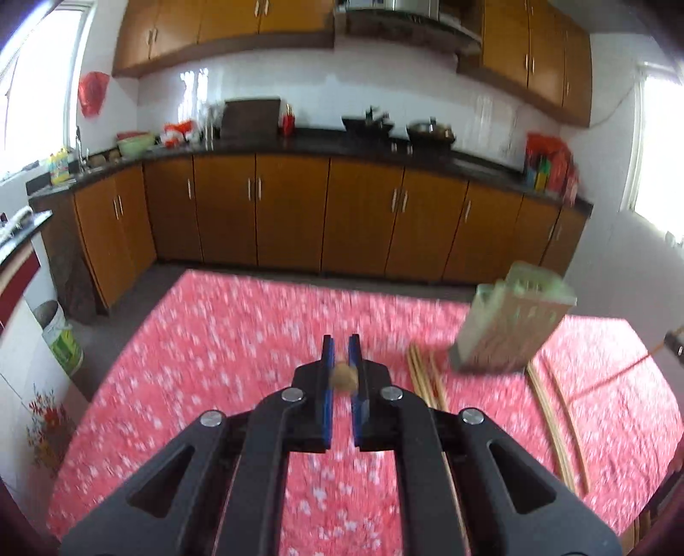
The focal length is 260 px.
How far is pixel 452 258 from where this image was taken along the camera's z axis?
1.518 m

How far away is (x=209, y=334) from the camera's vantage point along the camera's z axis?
12.59 inches

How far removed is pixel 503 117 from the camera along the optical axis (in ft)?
4.794

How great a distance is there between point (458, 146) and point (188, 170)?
5.946ft

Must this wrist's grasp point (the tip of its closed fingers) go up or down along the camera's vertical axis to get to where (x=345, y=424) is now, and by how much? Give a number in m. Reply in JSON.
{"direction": "down", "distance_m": 0.115}

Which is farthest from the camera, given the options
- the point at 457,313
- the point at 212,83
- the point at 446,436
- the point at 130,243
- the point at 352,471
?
the point at 212,83

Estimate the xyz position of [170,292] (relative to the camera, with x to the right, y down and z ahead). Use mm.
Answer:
(-286, 23, 374)

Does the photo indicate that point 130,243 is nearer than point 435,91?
Yes

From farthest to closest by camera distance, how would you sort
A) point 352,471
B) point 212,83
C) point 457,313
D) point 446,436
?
point 212,83 → point 457,313 → point 352,471 → point 446,436

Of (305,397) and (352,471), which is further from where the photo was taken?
(352,471)

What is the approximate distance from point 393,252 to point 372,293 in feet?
0.871

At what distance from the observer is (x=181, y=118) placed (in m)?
1.468

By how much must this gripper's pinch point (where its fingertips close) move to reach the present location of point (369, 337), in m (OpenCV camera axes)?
(0.039, 0.045, 0.226)

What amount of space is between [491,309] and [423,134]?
4.587 ft

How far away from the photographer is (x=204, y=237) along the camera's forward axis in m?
1.416

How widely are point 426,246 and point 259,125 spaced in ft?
4.416

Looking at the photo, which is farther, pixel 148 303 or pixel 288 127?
pixel 288 127

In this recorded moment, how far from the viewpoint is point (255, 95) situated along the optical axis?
1.440 m

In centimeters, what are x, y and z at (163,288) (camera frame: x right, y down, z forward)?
(-104.3, 5.7, 129.5)

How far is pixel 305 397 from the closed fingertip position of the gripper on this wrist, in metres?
0.054

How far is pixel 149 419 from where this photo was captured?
196 mm

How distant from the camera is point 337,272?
1572 millimetres

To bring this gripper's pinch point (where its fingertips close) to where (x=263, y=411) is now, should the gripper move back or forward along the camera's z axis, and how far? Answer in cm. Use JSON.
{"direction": "back", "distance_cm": 6.2}

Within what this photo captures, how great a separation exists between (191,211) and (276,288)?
4.109ft

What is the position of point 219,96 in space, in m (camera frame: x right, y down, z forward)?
(-0.884, -1.324, 1.418)

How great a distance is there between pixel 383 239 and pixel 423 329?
3.670ft

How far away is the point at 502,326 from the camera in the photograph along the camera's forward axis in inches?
10.12
